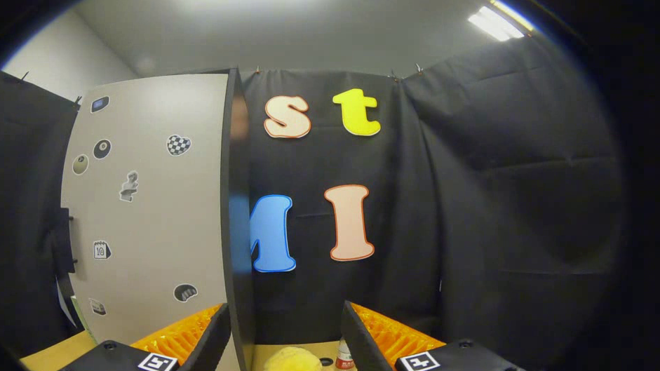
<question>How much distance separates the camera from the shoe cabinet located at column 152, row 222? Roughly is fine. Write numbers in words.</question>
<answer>thirty-one centimetres</answer>
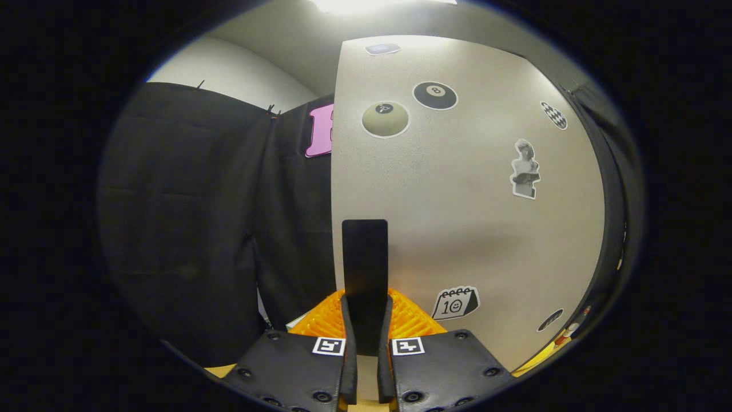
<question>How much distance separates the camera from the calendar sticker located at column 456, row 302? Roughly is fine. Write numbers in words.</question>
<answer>fourteen centimetres</answer>
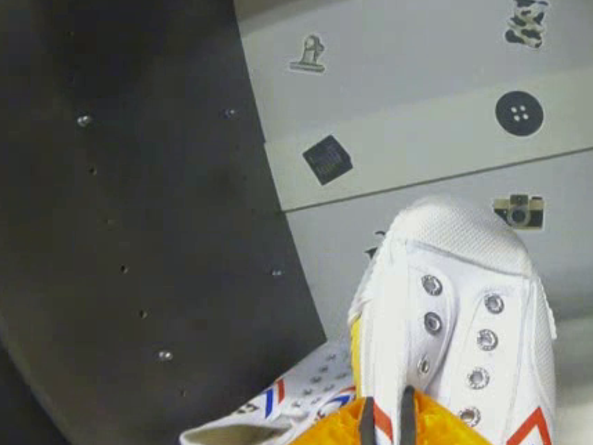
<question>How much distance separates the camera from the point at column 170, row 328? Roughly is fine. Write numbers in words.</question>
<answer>twenty-five centimetres</answer>
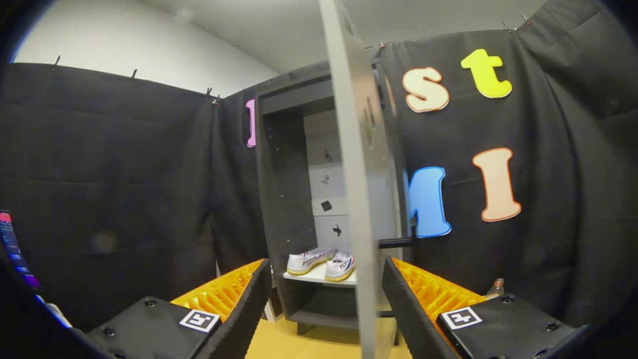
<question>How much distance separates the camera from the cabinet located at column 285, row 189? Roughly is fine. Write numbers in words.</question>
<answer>sixty-nine centimetres</answer>
